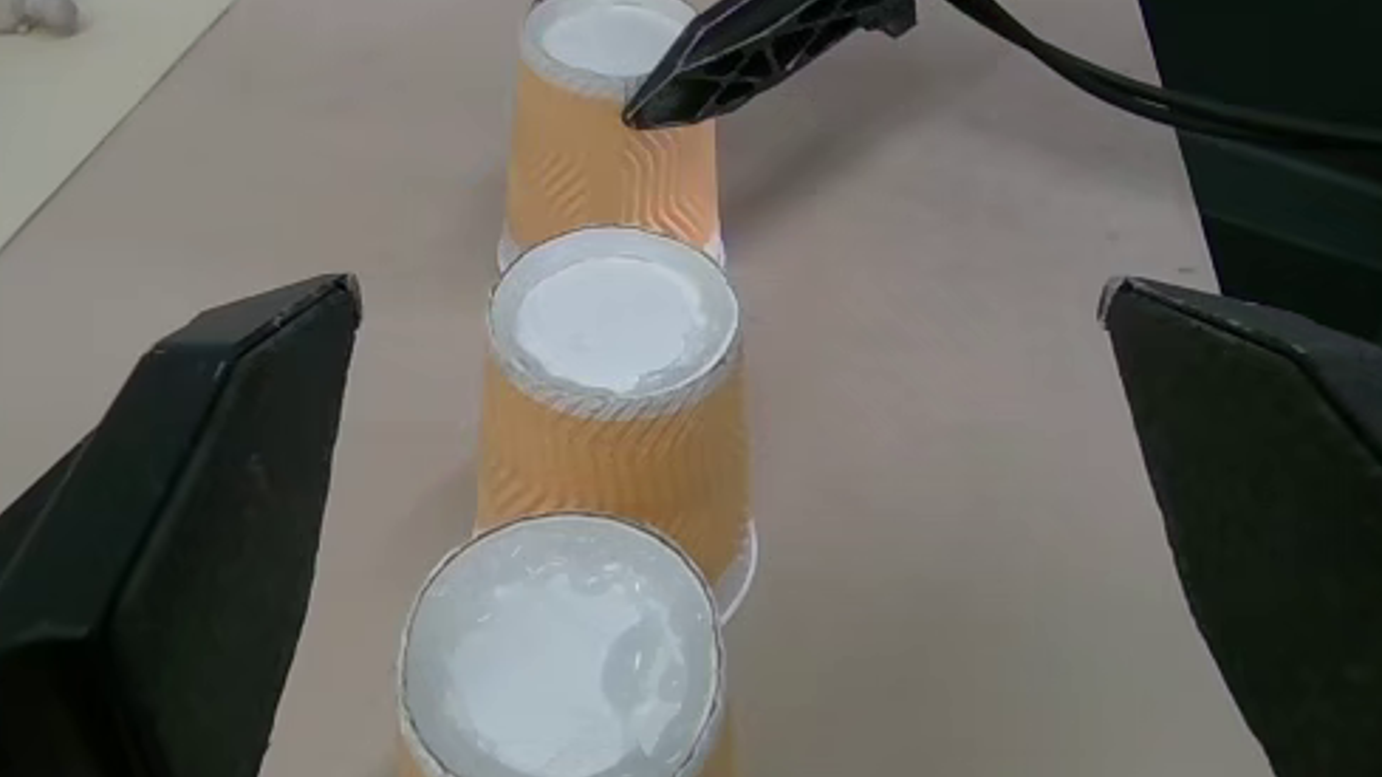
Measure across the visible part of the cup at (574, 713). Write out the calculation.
True size ≈ 4.6 cm
Endpoints: (402, 713), (724, 713)
Size in pixels = 724 - 402 = 322 px
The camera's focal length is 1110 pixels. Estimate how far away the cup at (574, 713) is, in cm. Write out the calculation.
Depth = focal length × true size / size in pixels = 1110 × 4.6 / 322 = 15.9 cm
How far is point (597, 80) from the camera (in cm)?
29.3
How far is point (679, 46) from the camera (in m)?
0.285
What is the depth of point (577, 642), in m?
0.166
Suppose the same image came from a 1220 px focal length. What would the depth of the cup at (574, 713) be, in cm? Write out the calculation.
Depth = focal length × true size / size in pixels = 1220 × 4.6 / 322 = 17.4 cm
